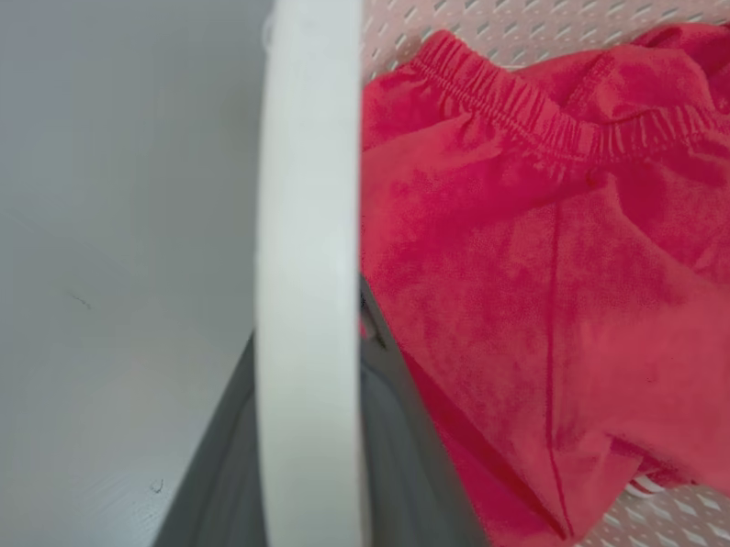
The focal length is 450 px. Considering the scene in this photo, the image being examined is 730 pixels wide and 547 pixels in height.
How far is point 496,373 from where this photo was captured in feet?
0.43

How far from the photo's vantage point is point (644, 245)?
5.20 inches

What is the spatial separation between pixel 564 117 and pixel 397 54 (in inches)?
2.32

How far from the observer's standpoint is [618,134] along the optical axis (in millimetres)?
156

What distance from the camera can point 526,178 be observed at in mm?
150

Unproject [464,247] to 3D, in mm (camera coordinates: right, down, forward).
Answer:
(30, -8, 143)

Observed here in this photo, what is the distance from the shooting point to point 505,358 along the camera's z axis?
13.2cm

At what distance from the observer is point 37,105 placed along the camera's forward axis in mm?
154

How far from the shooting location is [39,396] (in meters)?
0.16

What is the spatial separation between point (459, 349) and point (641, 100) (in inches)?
4.15

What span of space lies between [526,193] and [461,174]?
22mm

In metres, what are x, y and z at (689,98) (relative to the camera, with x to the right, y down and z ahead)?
(0.106, -0.057, 0.154)

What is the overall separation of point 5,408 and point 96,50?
14.6 cm

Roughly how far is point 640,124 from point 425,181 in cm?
7.3

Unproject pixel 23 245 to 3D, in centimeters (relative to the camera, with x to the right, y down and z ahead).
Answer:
(-13.1, -1.1, 15.5)

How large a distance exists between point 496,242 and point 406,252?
2.7cm

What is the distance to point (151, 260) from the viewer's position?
168 millimetres

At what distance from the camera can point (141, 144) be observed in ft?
0.54
